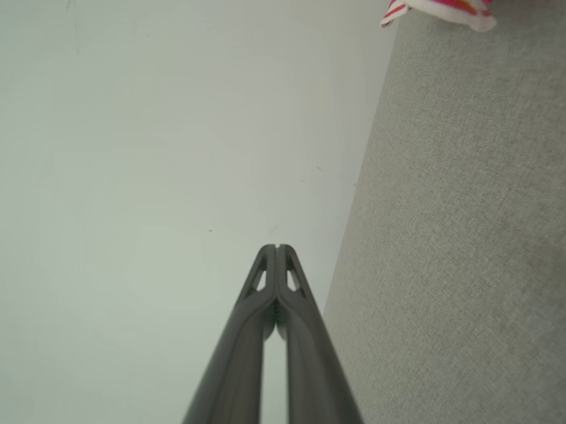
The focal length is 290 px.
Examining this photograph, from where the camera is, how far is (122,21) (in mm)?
361

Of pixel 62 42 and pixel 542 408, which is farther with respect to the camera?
pixel 62 42

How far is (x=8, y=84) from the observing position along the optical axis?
0.37 metres

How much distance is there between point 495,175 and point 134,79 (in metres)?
0.42

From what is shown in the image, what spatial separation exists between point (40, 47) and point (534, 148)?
1.737ft

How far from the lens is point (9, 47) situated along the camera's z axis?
1.178 ft

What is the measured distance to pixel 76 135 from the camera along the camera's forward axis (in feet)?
1.31

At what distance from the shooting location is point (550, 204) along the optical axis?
132mm

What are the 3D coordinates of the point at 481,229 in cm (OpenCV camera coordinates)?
(10.9, 1.0, 15.9)

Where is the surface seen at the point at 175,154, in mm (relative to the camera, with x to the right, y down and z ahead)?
(-157, -84, 425)

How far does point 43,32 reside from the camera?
1.188 ft

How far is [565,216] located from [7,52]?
58.2cm

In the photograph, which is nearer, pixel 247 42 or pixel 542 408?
pixel 542 408

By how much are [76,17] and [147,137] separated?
17.2 centimetres

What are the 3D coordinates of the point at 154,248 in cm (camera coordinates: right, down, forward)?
(-19.8, 5.6, 44.4)

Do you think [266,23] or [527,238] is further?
[266,23]

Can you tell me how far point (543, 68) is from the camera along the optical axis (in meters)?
0.14

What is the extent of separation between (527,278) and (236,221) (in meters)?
0.36

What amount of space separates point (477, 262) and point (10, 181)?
566 mm

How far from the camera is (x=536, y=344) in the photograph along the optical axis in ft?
0.44

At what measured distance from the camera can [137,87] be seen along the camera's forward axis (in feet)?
1.28
